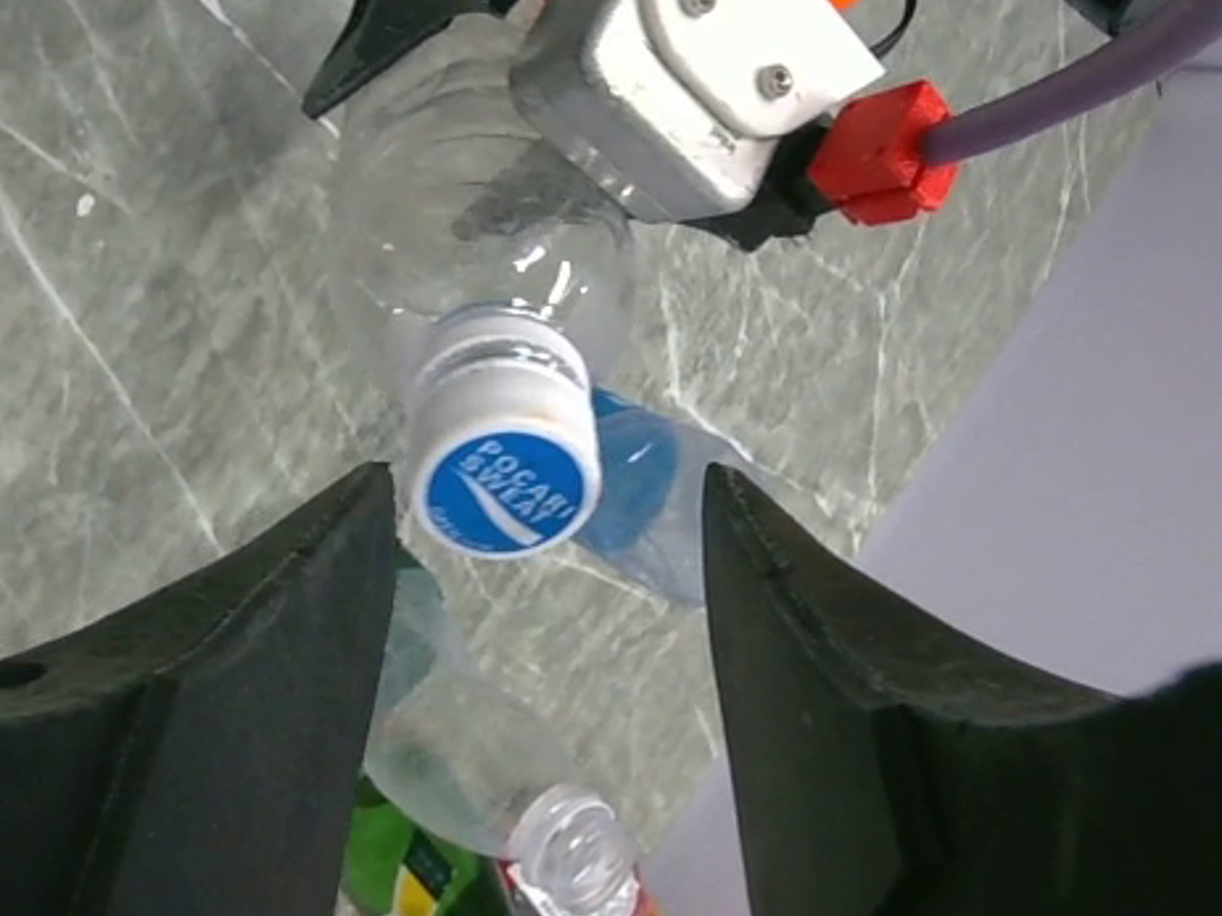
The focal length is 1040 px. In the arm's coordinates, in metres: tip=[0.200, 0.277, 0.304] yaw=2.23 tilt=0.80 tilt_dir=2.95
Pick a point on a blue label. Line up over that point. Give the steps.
Blue label: at (505, 492)
Going straight down, the gripper lands at: (513, 469)
Error right in the image ~ -0.001 m
Error up in the image ~ -0.004 m
Image right, in the arm's axes = (cos(yaw), sin(yaw)) = (cos(2.23), sin(2.23)) = (-0.612, 0.790)
Image up, in the arm's axes = (-sin(yaw), cos(yaw)) = (-0.790, -0.612)
Move = error right * image right + error up * image up = -0.001 * (-0.612, 0.790) + (-0.004) * (-0.790, -0.612) = (0.004, 0.002) m
Goal = tip + move = (0.200, 0.277) + (0.004, 0.002) = (0.204, 0.279) m
Distance to move = sqrt(0.004**2 + 0.002**2) = 0.004 m
Lined up to begin with (within 0.02 m)? 0.004 < 0.02, so yes
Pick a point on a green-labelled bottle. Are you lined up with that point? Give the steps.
Green-labelled bottle: at (413, 883)
Going straight down, the gripper lands at: (513, 469)
Error right in the image ~ 0.060 m (measured in the arm's xy plane; from this camera angle, the point appears left of the landing spot)
Error up in the image ~ -0.287 m
Image right, in the arm's axes = (cos(yaw), sin(yaw)) = (cos(2.23), sin(2.23)) = (-0.612, 0.790)
Image up, in the arm's axes = (-sin(yaw), cos(yaw)) = (-0.790, -0.612)
Move = error right * image right + error up * image up = 0.060 * (-0.612, 0.790) + (-0.287) * (-0.790, -0.612) = (0.190, 0.223) m
Goal = tip + move = (0.200, 0.277) + (0.190, 0.223) = (0.390, 0.500) m
Distance to move = sqrt(0.190**2 + 0.223**2) = 0.293 m
Lined up (within 0.02 m)? 0.293 >= 0.02, so no
